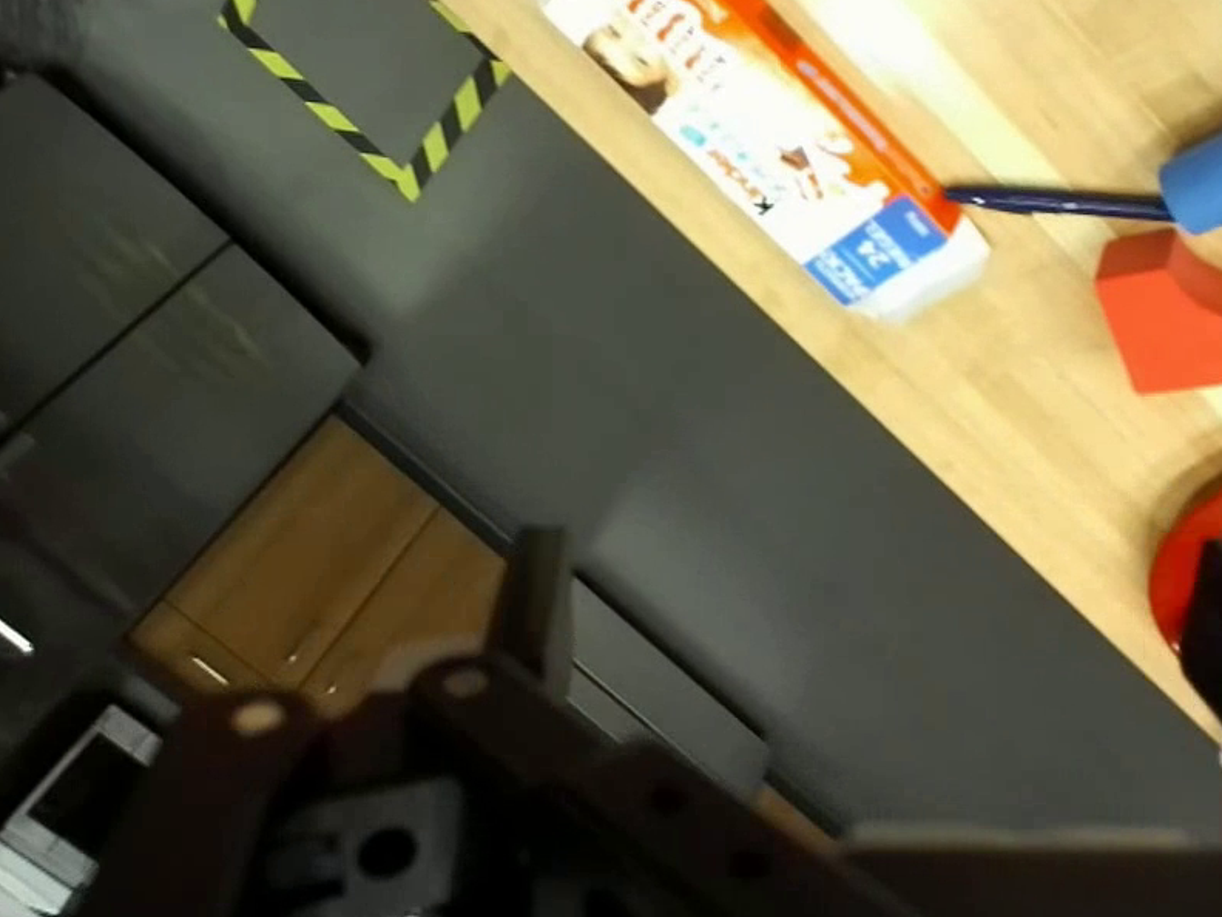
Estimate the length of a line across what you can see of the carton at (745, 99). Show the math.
Real size ~ 8.3 cm
Opposite edges: (687, 155), (806, 43)
Apparent size = sqrt((806 - 687)**2 + (155 - 43)**2) = 163 px
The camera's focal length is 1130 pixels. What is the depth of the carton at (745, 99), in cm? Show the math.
Distance from the camera = focal length * real size / apparent size = 1130 * 8.3 / 163 = 57.5 cm
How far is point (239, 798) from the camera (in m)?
0.094
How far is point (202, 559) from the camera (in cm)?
229.6
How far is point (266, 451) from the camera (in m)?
2.171
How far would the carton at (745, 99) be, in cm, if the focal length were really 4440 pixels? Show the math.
Distance from the camera = focal length * real size / apparent size = 4440 * 8.3 / 163 = 226.1 cm
